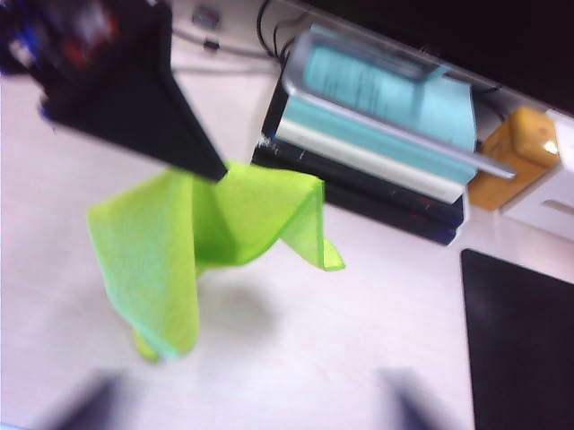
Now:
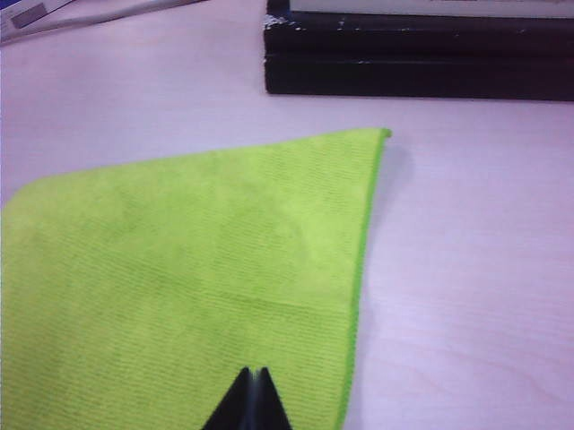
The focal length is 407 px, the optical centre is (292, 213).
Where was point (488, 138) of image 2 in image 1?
[356, 245]
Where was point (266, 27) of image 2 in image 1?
[258, 144]
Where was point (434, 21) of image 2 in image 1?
[350, 172]
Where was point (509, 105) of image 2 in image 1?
[376, 226]
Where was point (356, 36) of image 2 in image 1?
[306, 166]
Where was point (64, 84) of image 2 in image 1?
hidden
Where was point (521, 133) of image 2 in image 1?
[373, 247]
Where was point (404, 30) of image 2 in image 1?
[332, 172]
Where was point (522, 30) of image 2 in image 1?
[392, 193]
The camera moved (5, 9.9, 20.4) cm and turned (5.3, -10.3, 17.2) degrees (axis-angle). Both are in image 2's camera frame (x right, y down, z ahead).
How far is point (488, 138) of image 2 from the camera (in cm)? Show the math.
Match in image 1: (356, 245)
Lens distortion: small
Without the rotation = (356, 245) rotated by (-5.3, 10.3, -17.2) degrees = (447, 252)
Parallax in y = 252 - 138 = 114 px
Pixels from centre = 252 - 213 = 39 px
Depth = (focal length · move down - pixels from centre · move ahead) / parallax = (407 · 9.9 - 39 · 20.4) / 114 = (4029.3 - 795.6) / 114 = 3233.7 / 114 = 28.4 cm
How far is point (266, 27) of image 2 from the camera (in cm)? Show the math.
Match in image 1: (258, 144)
Lens distortion: small
Without the rotation = (258, 144) rotated by (-5.3, 10.3, -17.2) degrees = (317, 184)
Parallax in y = 184 - 27 = 157 px
Pixels from centre = 184 - 213 = -29 px
Depth = (focal length · move down - pixels from centre · move ahead) / parallax = (407 · 9.9 - (-29) · 20.4) / 157 = (4029.3 - (-591.6)) / 157 = 4620.9 / 157 = 29.4 cm
